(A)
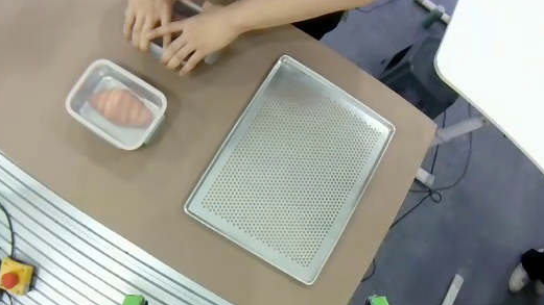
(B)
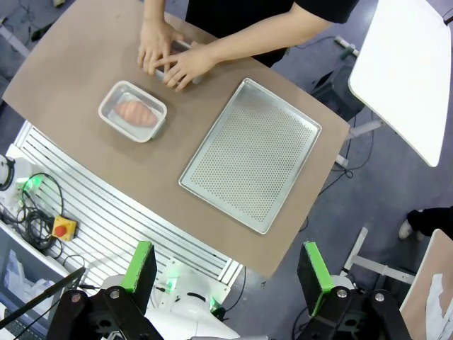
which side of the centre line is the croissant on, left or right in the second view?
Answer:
left
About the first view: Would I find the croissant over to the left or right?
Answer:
left
